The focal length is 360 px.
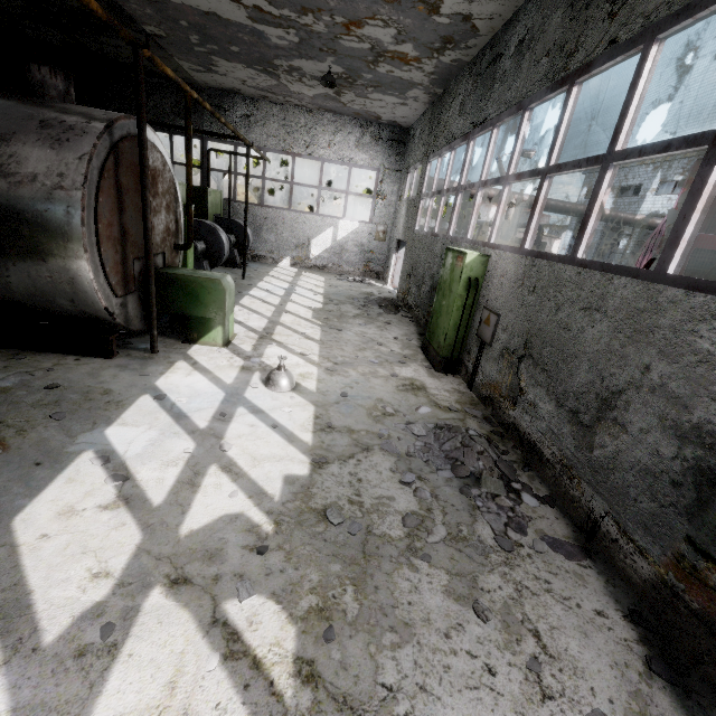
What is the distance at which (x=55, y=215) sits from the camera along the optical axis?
4785 millimetres

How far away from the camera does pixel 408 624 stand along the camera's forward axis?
268cm

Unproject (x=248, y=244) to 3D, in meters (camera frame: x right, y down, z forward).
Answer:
(-4.76, -4.96, 15.62)

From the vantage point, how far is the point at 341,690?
7.36ft

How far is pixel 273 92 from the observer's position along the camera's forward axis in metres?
14.3

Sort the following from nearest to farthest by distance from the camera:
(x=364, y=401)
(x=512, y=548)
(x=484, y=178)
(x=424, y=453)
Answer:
(x=512, y=548), (x=424, y=453), (x=364, y=401), (x=484, y=178)

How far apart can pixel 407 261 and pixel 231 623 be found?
496 inches

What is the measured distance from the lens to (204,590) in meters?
2.69

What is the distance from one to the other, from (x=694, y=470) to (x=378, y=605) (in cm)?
272

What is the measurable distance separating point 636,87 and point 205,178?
17002mm

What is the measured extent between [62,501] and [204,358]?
3501 mm

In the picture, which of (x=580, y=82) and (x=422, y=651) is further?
(x=580, y=82)

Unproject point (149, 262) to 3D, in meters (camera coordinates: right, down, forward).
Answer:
(-3.37, -1.55, 5.79)

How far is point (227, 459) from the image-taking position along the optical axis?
4.07 m

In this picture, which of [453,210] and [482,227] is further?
[482,227]

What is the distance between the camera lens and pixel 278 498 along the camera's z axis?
12.0 feet

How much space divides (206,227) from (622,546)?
12576 mm

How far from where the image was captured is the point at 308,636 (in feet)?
8.21

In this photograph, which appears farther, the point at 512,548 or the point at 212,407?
the point at 212,407

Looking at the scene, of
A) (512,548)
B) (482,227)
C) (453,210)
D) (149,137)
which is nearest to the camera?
(512,548)

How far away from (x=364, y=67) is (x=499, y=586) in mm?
13030

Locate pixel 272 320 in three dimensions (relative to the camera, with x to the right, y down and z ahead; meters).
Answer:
(-2.21, -0.97, 9.23)

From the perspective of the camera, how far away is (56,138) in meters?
4.84
